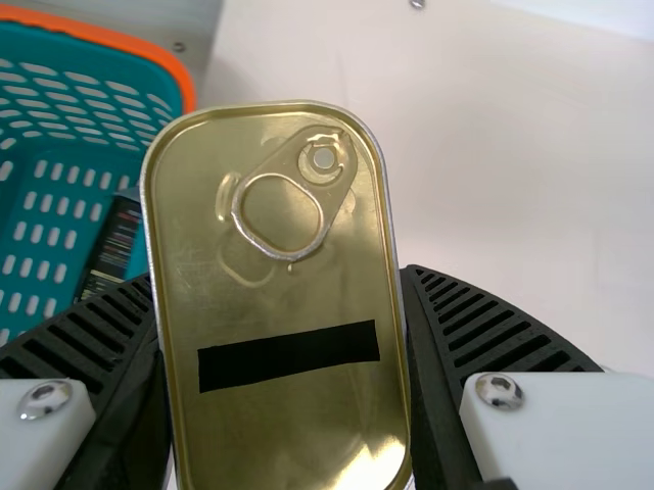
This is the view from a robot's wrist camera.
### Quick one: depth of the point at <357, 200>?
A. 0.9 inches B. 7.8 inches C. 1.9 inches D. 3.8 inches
D

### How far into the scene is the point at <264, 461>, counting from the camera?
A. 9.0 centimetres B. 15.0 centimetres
A

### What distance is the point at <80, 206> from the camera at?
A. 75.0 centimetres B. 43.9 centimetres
B

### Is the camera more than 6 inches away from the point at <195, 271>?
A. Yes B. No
B

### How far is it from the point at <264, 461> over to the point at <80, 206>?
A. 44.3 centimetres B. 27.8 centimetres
A

